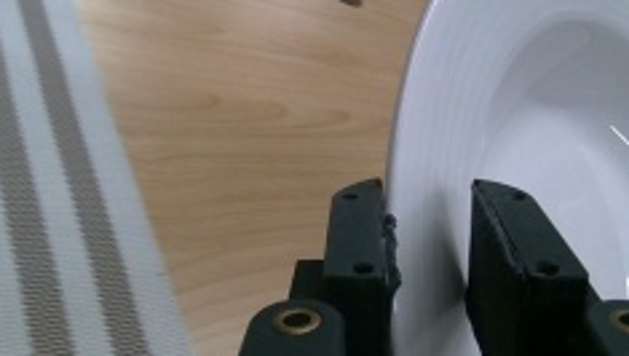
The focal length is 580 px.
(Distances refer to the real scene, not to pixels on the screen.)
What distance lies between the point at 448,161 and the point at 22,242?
160 millimetres

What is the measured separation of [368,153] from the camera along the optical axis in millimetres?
356

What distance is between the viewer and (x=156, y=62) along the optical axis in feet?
1.01

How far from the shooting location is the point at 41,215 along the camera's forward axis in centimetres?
21.5

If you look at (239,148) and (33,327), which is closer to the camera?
(33,327)

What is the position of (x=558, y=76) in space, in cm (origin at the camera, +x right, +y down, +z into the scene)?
(7.1, -3.0, 16.4)

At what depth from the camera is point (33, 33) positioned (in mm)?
275

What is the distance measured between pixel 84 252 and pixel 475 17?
16.1 cm

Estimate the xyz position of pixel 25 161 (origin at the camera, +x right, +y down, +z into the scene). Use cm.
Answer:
(-10.6, -0.6, 22.7)

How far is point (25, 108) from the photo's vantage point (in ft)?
0.80

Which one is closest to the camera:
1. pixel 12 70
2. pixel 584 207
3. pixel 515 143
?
pixel 515 143

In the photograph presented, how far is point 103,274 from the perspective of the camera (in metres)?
0.21

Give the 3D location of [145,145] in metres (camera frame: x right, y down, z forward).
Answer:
(-0.073, -0.014, 0.264)

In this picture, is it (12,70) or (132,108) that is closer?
(12,70)

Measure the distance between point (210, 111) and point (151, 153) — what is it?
5.1cm

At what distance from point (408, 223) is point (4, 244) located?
16.0cm

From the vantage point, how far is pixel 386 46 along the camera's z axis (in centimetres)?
47.8

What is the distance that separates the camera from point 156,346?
20.4cm

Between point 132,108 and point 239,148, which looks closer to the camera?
point 132,108

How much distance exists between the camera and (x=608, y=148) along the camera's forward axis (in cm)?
18.4

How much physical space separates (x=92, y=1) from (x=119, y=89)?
64 millimetres

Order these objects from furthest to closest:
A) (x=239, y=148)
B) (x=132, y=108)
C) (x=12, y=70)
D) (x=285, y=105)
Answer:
1. (x=285, y=105)
2. (x=239, y=148)
3. (x=132, y=108)
4. (x=12, y=70)

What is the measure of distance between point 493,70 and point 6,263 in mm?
164
